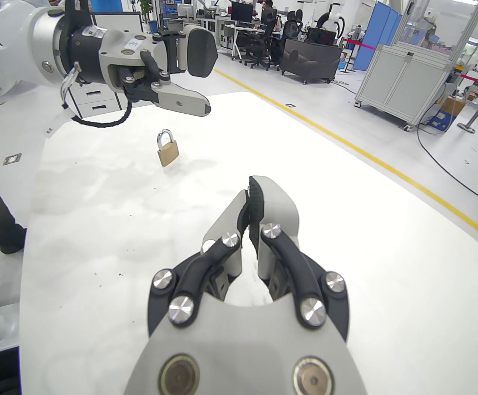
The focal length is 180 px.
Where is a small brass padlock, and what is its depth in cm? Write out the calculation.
Pixel: (168, 152)
Edges: (158, 149), (176, 143)
Span in pixels = √((176 - 158)² + (149 - 143)²) = 19 px
Real span ≈ 3.9 cm
Distance from the camera = focal length · real span / span in pixels = 180 · 3.9 / 19 = 36.9 cm
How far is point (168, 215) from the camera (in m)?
0.266
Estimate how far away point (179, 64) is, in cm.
23.1
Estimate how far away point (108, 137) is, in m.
0.421
